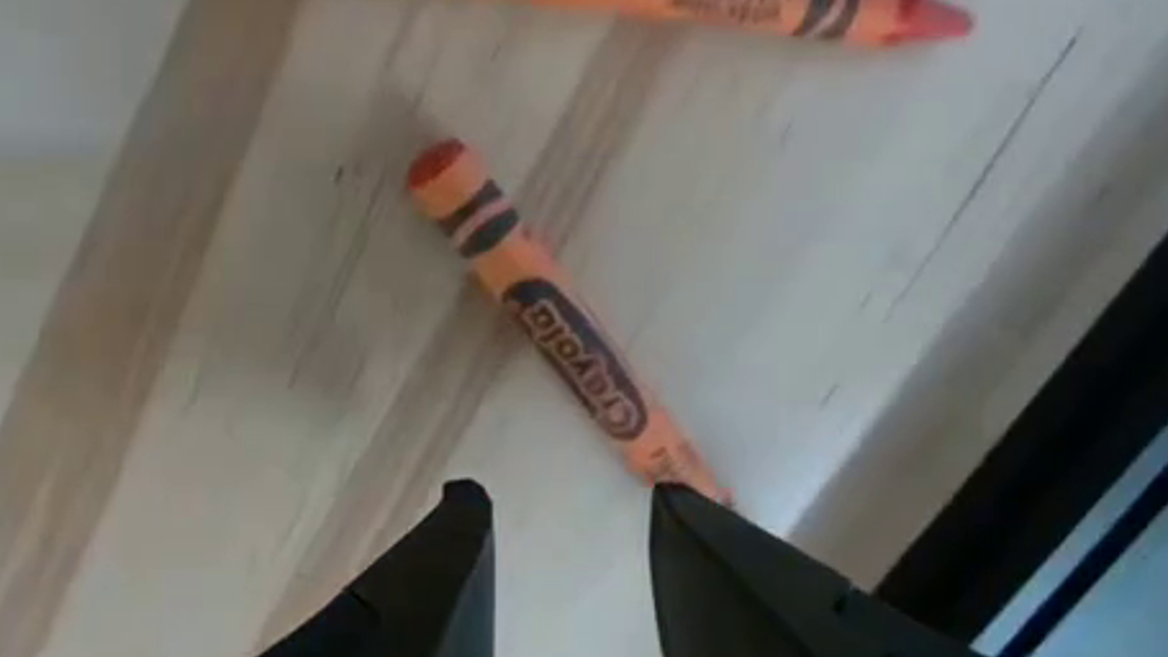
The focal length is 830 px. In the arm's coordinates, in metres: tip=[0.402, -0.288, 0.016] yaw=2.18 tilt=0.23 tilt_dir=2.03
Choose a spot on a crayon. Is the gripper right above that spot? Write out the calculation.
Crayon: at (458, 196)
Where the gripper would land: (550, 454)
Gap right in the image ≈ -0.014 m
Gap up in the image ≈ 0.039 m
Image right, in the arm's axes = (cos(yaw), sin(yaw)) = (cos(2.18), sin(2.18)) = (-0.572, 0.820)
Image up, in the arm's axes = (-sin(yaw), cos(yaw)) = (-0.820, -0.572)
Move = gap right × image right + gap up × image up = -0.014 × (-0.572, 0.820) + 0.039 × (-0.820, -0.572) = (-0.024, -0.034) m
Target = tip + move = (0.402, -0.288) + (-0.024, -0.034) = (0.378, -0.322) m
Distance to move = √((-0.024)² + (-0.034)²) = 0.042 m
Lined up (within 0.02 m)? 0.042 ≥ 0.02, so no
